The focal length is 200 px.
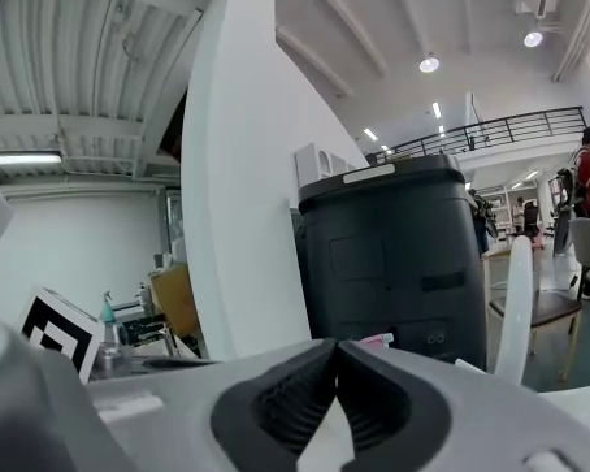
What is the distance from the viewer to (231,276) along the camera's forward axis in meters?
0.431

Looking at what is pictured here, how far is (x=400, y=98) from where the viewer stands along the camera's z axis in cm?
446.1

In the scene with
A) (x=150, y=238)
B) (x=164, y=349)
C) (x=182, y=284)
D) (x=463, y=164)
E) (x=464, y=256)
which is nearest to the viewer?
(x=464, y=256)

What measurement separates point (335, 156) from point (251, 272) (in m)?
2.152

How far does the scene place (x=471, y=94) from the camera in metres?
3.368

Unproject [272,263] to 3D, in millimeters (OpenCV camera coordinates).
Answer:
(-60, 71, 516)

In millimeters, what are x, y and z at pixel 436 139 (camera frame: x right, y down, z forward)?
(3986, -2915, 4531)

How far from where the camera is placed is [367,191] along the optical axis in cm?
49.2

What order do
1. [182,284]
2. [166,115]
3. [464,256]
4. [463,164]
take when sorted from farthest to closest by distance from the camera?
[463,164] → [166,115] → [182,284] → [464,256]

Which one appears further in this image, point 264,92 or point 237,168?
point 264,92

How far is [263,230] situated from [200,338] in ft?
4.300

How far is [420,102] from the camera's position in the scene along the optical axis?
4.266 meters

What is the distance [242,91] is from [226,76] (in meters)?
0.063

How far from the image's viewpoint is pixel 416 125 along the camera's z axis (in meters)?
4.768

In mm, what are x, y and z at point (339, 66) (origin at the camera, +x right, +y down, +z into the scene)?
(1003, -4550, 4293)

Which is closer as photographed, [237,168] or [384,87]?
[237,168]

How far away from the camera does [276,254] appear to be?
0.530 m

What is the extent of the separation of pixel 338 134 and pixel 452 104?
430.2 cm

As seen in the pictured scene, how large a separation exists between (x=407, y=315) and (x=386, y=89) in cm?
632.2

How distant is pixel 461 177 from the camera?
0.398 metres

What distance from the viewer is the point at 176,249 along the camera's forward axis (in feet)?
6.223

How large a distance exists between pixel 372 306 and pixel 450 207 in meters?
0.344

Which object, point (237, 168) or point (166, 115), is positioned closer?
point (237, 168)
